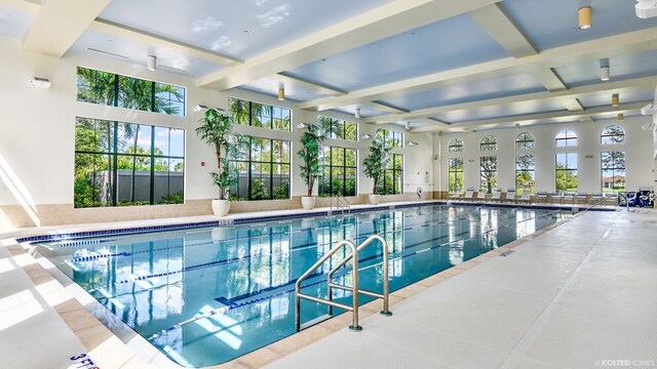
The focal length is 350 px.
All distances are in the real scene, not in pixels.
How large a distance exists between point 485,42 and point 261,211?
7.73 meters

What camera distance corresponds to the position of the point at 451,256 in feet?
19.5

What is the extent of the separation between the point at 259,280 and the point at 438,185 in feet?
55.1

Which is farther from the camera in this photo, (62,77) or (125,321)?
(62,77)

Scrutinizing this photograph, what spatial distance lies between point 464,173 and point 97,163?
54.5 ft

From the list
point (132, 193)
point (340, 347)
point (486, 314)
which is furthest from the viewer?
point (132, 193)

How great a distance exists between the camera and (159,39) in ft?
23.0

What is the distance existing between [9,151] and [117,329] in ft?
22.4

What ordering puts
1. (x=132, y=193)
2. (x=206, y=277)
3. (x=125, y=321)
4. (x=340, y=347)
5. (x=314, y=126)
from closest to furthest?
(x=340, y=347) < (x=125, y=321) < (x=206, y=277) < (x=132, y=193) < (x=314, y=126)

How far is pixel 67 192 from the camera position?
7.91 m

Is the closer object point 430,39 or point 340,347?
point 340,347

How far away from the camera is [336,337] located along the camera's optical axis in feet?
7.57

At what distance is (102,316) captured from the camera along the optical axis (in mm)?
2979

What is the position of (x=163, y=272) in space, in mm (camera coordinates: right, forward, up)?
(-2286, 4875, -1218)

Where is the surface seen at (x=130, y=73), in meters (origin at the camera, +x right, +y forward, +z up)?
(-4.90, 8.71, 2.76)

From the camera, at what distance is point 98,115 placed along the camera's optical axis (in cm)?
829

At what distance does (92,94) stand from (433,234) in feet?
28.9

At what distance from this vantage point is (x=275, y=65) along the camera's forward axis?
7.87 meters

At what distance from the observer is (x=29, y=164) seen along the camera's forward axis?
7.39m

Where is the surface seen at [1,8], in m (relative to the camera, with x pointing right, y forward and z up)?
(-5.49, 5.90, 2.96)

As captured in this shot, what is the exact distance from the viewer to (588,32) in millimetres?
6594

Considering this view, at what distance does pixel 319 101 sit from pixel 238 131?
2881 millimetres

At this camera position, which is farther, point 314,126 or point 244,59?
point 314,126
